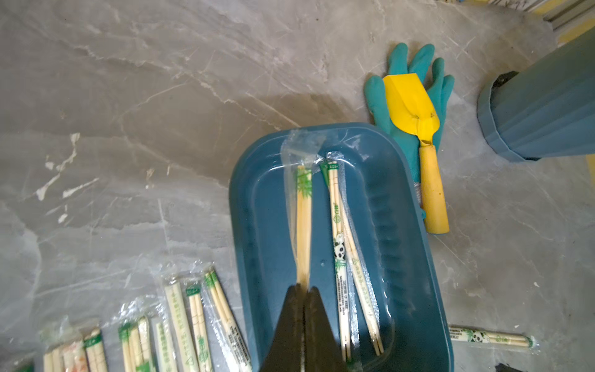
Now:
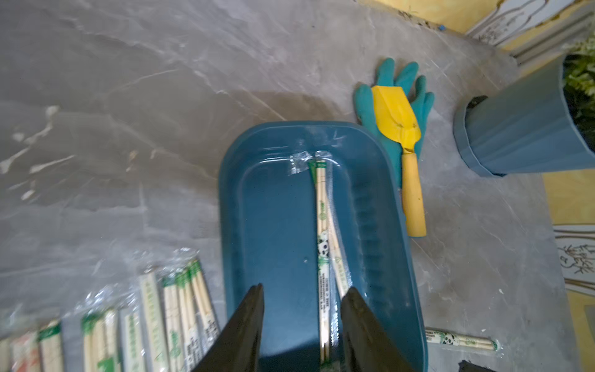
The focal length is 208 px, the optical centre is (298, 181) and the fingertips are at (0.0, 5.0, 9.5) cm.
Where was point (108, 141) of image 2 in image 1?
[127, 161]
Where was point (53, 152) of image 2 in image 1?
[80, 177]
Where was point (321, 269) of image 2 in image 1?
[338, 272]
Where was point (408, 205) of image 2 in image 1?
[428, 201]
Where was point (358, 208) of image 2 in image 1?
[374, 208]
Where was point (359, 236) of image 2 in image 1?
[376, 236]
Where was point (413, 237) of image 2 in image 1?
[435, 234]
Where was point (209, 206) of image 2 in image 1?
[224, 216]
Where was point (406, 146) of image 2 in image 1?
[423, 138]
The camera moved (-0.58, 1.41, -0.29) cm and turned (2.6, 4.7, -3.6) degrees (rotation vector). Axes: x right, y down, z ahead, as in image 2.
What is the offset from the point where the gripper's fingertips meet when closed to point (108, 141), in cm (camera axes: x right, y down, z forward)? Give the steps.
In image 1: (127, 161)
Lens distortion: small
With the camera's turn undone = (127, 161) rotated by (-2.6, -4.7, 3.6) degrees = (99, 157)
Parallax in y = 157 - 141 = 16 px
Pixels from centre = 157 - 181 = -24 px
Depth = (focal length * move down - pixels from centre * move ahead) / parallax = (208 * 1.41 - (-24) * (-0.29)) / 16 = (293.28 - 6.96) / 16 = 286.32 / 16 = 17.9 cm
Right of the camera ~ -16.4 cm
Down from the camera ~ -3.2 cm
From the fingertips = (right, down, depth) - fingertips = (-16.4, -3.2, 17.9) - (0.0, 5.0, 9.5) = (-16.4, -8.2, 8.4) cm
Is that point where the fingertips would close? no
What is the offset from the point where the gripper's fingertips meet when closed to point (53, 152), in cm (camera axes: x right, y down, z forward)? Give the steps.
In image 1: (80, 177)
Lens distortion: small, but non-square pixels can throw off triangulation
Depth by eye ~ 17.3 cm
Right of the camera ~ -20.4 cm
Down from the camera ~ -2.2 cm
From the fingertips = (right, down, depth) - fingertips = (-20.4, -2.2, 17.3) - (0.0, 5.0, 9.5) = (-20.4, -7.2, 7.8) cm
Is that point where the fingertips would close? no
